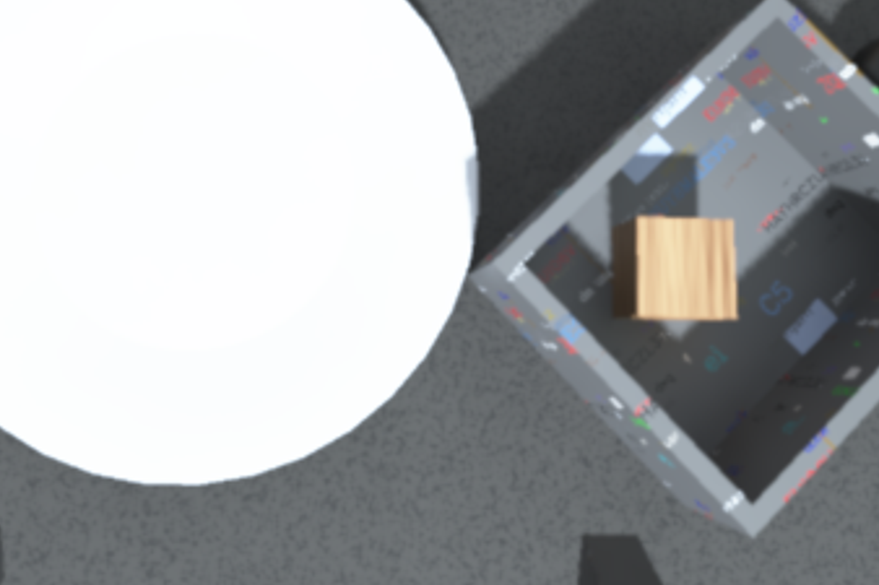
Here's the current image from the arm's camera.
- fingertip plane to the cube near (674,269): 22.5 centimetres
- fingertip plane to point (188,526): 21.2 centimetres
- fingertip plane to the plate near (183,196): 26.4 centimetres
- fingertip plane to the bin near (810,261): 26.3 centimetres
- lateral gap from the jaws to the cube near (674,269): right by 12.4 centimetres
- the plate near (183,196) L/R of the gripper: left
